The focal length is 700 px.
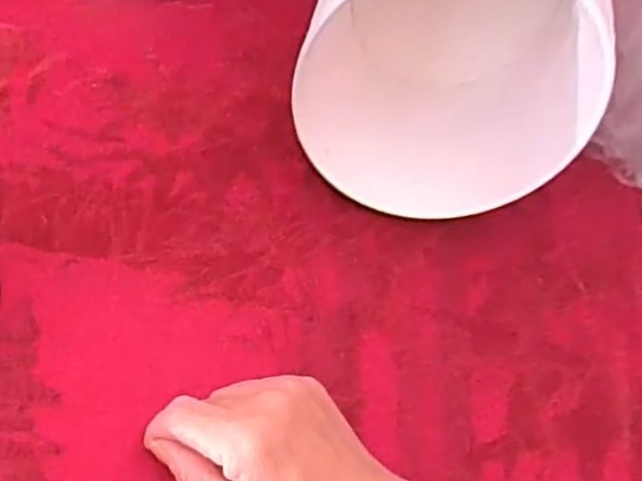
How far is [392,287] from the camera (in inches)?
18.59

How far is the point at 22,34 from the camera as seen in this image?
21.66 inches

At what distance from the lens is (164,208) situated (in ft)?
1.523

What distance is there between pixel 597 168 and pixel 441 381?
0.734 ft

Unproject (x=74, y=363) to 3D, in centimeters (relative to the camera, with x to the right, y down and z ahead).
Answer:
(-13.9, 6.9, 37.3)

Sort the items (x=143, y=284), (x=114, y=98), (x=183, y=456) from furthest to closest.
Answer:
1. (x=114, y=98)
2. (x=143, y=284)
3. (x=183, y=456)

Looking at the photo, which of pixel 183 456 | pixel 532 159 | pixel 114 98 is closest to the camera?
pixel 183 456

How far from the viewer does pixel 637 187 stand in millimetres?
578

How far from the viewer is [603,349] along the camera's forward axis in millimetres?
473

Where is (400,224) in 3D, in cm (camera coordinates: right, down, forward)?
(4.8, -0.7, 49.8)

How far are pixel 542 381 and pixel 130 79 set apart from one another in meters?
0.361

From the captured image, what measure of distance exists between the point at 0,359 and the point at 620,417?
360 mm

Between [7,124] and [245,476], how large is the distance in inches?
12.75

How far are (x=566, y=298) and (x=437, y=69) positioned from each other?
178 mm

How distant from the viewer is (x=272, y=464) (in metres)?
0.307

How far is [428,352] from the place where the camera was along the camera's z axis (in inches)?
17.48

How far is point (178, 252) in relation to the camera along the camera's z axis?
445 mm

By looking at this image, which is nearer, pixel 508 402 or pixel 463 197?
pixel 508 402

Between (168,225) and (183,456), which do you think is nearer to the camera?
(183,456)

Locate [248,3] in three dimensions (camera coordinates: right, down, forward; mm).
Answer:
(-68, -196, 639)

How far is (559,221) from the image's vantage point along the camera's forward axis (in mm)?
541

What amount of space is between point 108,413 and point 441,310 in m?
0.222

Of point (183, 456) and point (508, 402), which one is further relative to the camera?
point (508, 402)
